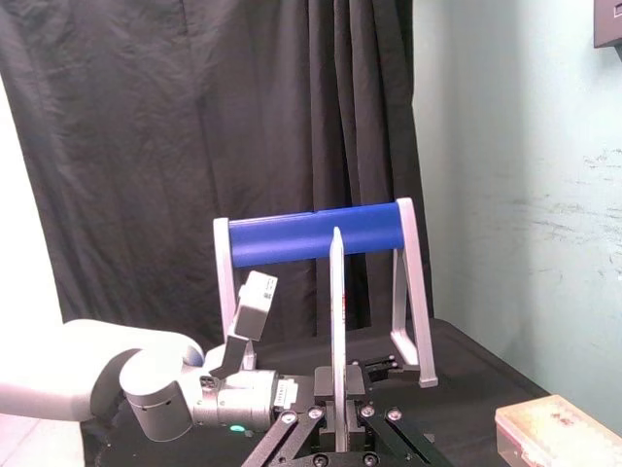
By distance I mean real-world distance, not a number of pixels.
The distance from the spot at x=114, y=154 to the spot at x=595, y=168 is 130cm.
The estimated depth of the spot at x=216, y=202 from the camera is 125cm.
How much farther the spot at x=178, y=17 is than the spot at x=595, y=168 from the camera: 48cm.
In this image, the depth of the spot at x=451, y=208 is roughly 121cm.
